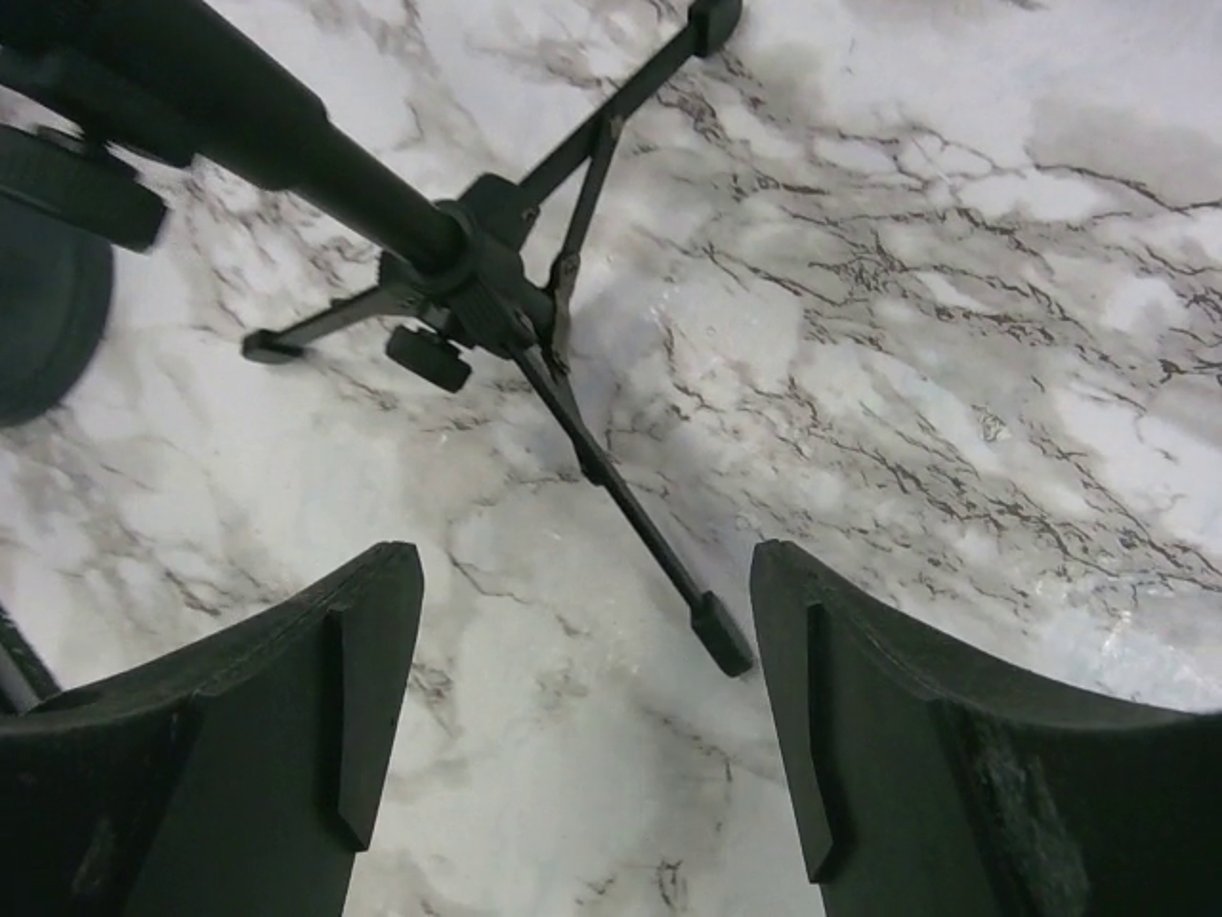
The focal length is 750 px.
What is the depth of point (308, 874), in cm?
9.3
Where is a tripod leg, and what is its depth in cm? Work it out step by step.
Location: (715, 625)
Endpoints: (526, 353), (744, 671)
Size in pixels = √((744 − 526)² + (671 − 353)²) = 386 px
Physical size ≈ 10.2 cm
Distance = focal length × physical size / size in pixels = 750 × 10.2 / 386 = 19.8 cm
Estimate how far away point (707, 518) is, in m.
0.21
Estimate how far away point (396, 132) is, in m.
0.27
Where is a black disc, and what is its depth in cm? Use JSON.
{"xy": [58, 268], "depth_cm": 29.1}
